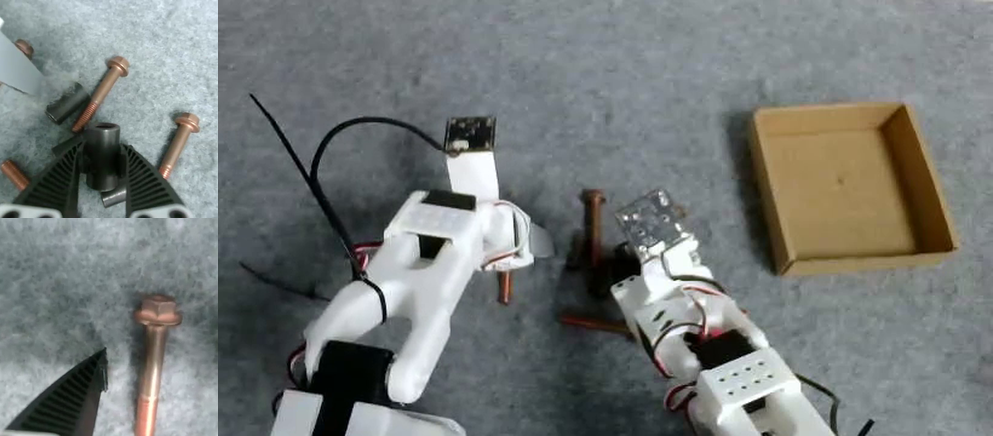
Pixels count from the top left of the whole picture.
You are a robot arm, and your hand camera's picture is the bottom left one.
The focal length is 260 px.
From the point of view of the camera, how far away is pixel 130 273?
0.11 meters

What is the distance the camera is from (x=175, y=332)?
0.11 metres

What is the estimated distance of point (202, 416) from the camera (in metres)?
0.13

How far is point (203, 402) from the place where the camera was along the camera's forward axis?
0.406ft

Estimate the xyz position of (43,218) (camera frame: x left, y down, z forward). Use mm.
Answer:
(26, -44, 104)

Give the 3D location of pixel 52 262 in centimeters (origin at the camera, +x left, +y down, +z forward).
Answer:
(2.4, -2.7, 10.8)

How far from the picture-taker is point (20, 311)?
0.11 meters

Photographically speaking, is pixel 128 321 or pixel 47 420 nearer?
pixel 47 420

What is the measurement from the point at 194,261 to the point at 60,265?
2.21 inches

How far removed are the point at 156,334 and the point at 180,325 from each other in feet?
0.05

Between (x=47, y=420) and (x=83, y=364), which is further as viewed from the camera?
(x=83, y=364)

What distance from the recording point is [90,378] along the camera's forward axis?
10.6cm

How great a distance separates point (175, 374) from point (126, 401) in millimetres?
27

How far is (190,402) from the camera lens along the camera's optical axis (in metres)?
0.12

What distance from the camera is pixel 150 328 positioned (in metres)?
0.10

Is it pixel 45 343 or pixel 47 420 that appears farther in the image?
pixel 45 343

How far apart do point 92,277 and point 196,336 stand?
53 millimetres
